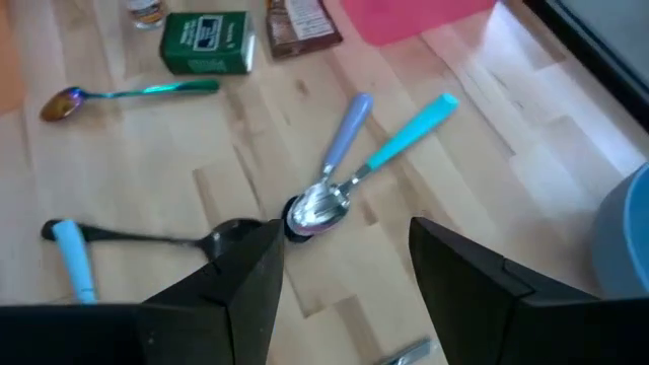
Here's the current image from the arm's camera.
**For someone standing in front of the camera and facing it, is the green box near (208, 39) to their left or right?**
Right.

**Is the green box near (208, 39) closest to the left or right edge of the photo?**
Left.

